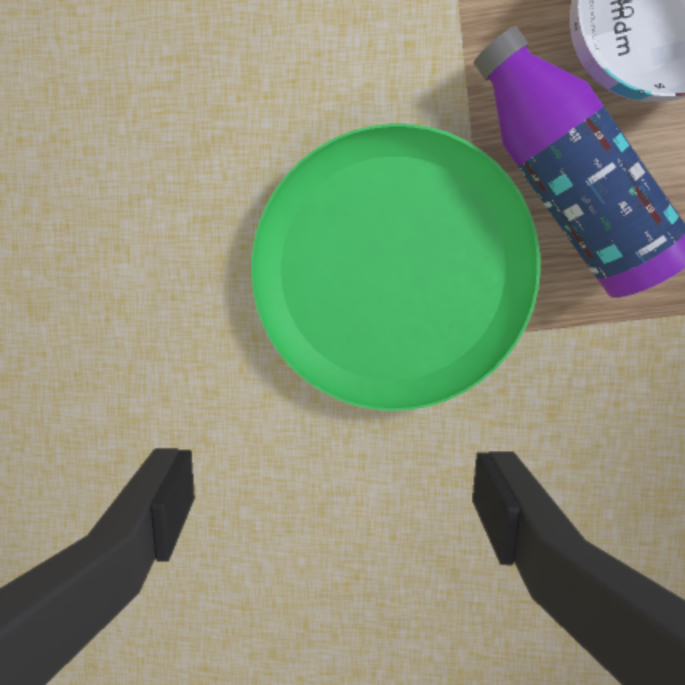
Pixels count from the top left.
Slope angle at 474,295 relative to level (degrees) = 0
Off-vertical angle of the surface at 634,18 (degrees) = 90
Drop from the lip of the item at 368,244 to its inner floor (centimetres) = 1.8
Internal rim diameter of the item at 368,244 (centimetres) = 18.6
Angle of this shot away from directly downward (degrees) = 10
